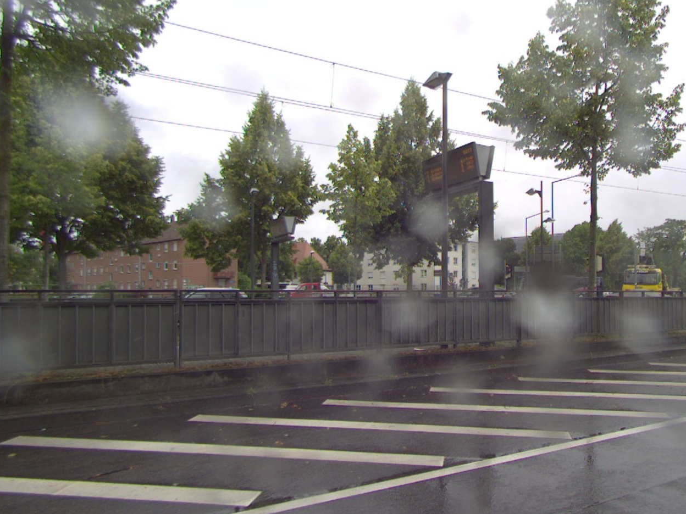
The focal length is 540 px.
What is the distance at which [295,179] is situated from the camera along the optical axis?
30839mm

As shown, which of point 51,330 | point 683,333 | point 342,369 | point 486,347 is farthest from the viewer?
point 683,333

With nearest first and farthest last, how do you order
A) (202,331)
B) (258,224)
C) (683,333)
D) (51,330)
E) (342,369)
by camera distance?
(51,330) → (202,331) → (342,369) → (683,333) → (258,224)

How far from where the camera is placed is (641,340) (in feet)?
34.7

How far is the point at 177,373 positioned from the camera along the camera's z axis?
6.84 metres

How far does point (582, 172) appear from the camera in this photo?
11115 millimetres

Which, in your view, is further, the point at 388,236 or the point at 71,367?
the point at 388,236

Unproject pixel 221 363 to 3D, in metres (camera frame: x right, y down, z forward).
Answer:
(-1.54, 1.32, 7.17)

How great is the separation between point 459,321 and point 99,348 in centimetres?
522

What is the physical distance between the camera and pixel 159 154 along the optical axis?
90.5ft

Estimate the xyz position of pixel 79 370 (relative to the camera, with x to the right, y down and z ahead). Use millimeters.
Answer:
(-2952, 1249, 6526)

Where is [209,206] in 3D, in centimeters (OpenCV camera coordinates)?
(-713, -260, 3080)

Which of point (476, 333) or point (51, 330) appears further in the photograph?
point (476, 333)

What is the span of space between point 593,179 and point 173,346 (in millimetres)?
8804

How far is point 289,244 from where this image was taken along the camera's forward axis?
111 feet

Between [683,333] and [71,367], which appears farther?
[683,333]

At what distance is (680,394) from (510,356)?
9.51 ft

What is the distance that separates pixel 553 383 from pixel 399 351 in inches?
132

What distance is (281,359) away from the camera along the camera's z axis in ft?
24.4

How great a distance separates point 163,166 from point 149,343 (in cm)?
2265

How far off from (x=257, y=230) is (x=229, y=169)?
14.8ft

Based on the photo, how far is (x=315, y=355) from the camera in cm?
778

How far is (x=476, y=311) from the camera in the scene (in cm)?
904
